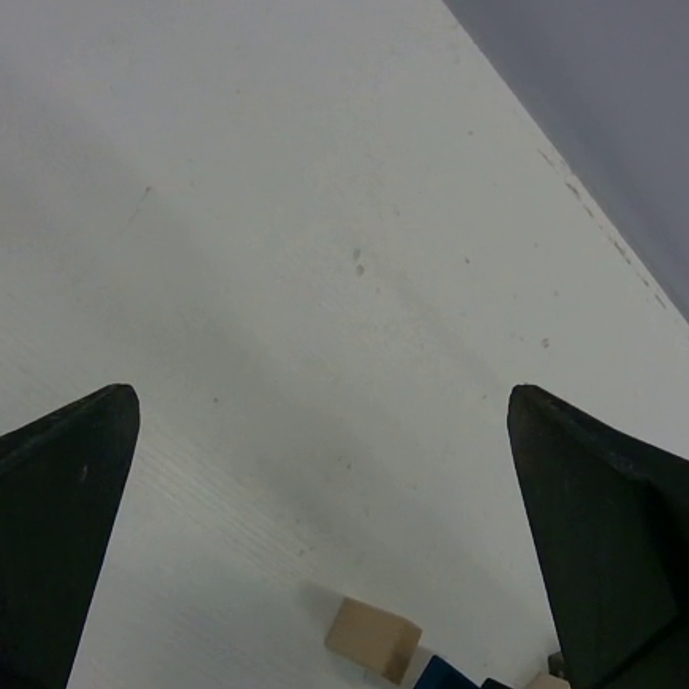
To fit around the plain tan wood block located at <369, 635>, the fingers should spread 3.0 cm.
From the viewpoint of this photo, the plain tan wood block located at <369, 635> is 33.5 cm away.
